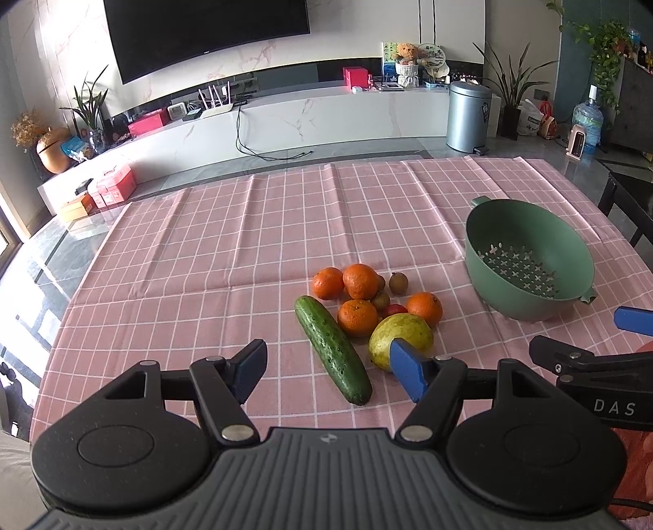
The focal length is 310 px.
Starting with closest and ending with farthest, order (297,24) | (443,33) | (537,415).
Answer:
(537,415), (297,24), (443,33)

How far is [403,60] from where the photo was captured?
4.868 feet

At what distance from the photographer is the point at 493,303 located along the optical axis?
32.9cm

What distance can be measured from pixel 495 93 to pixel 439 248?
1.98 metres

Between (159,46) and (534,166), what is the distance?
1950 millimetres

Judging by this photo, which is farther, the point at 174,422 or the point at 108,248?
the point at 108,248

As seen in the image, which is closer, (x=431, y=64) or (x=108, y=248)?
(x=108, y=248)

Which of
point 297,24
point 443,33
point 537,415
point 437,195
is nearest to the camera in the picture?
point 537,415

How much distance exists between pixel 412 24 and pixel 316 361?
2017 millimetres

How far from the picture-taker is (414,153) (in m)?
1.57

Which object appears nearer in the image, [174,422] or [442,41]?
[174,422]

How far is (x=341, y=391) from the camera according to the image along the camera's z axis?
297 mm

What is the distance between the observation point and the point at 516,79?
4.915 ft

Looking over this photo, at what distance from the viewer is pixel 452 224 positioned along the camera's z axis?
483 mm

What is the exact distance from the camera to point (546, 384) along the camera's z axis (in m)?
0.07

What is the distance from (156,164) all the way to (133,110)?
510 millimetres

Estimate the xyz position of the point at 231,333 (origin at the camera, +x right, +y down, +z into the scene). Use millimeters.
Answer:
(-124, 78, 375)

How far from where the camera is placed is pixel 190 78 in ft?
4.91

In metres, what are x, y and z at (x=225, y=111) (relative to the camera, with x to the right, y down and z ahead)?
(-0.588, -0.930, 1.512)

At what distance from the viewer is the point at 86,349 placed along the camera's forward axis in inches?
14.45

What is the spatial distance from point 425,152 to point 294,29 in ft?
3.42

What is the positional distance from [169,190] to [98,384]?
1519 mm

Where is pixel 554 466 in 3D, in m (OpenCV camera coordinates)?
(0.047, 0.040, 0.040)
